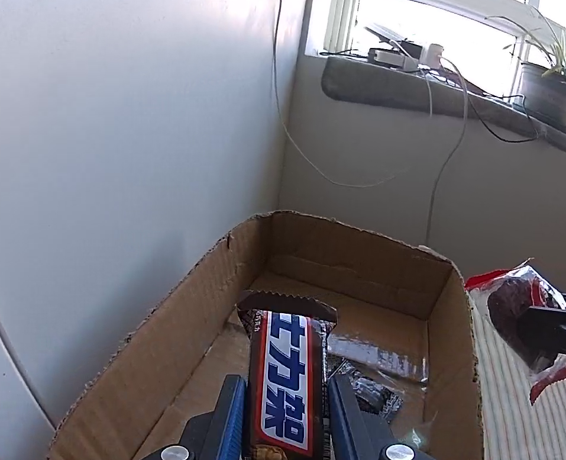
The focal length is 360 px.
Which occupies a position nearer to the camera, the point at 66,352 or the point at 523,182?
the point at 66,352

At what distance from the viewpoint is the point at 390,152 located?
2.107ft

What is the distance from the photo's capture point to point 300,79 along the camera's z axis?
0.628 metres

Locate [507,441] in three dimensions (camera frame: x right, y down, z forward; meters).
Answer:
(0.160, 0.141, 0.188)

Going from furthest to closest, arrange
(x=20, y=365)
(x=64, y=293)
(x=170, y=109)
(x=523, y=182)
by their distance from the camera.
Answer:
(x=523, y=182) > (x=170, y=109) > (x=64, y=293) > (x=20, y=365)

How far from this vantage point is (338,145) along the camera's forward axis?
2.172 feet

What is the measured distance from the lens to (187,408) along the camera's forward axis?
0.190 m

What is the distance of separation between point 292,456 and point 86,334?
0.467 ft

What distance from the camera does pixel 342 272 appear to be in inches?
11.99

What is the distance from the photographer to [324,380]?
0.113 metres

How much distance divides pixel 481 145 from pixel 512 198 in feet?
0.407

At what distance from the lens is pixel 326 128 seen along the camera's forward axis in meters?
0.653

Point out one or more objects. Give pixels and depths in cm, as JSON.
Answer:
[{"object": "white wall", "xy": [87, 135], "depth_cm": 15.3}, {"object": "dark wrapper", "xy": [374, 399], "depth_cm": 20.3}, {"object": "open cardboard box", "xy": [152, 337], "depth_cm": 17.4}]

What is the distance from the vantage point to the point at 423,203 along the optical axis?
0.663m

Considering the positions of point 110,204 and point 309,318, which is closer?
point 309,318

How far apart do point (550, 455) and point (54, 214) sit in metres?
0.346

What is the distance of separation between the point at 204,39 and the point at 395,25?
123.1 cm

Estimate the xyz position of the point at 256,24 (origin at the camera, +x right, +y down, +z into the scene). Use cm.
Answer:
(-2.8, -22.8, 35.5)
